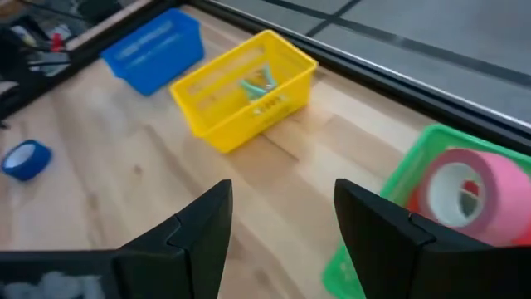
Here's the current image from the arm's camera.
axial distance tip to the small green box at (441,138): 4.0 in
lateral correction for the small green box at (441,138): right
